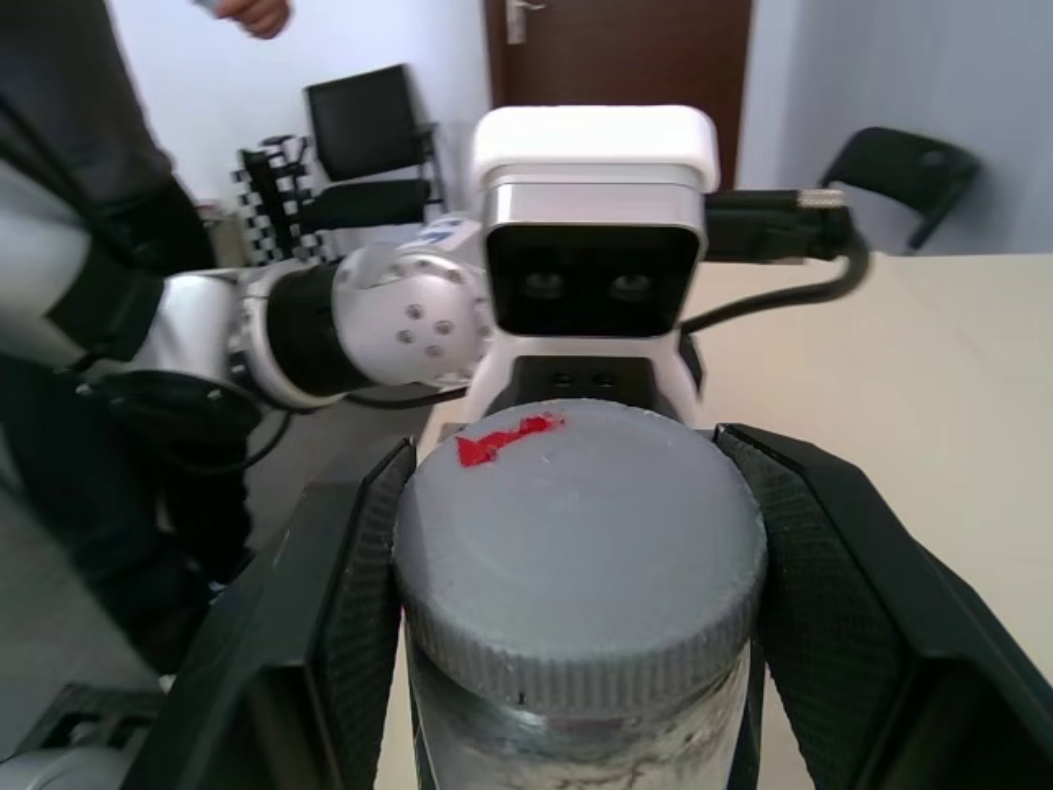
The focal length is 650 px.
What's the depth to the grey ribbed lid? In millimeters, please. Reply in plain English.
The camera is 74 millimetres from the grey ribbed lid.

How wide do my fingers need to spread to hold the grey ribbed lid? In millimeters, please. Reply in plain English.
I'd put it at 44 millimetres.

